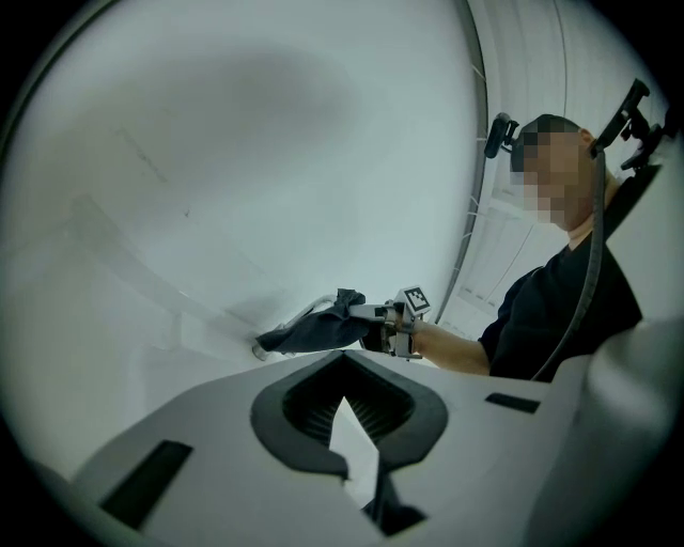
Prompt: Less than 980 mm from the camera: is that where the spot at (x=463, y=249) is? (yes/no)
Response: no

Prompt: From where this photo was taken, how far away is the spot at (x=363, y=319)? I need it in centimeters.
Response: ~31.5 cm

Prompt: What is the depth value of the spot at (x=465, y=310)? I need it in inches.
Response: ~115.1 in

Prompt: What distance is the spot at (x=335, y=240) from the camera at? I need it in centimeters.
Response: ~47.6 cm

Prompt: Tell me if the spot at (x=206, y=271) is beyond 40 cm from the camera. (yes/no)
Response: no

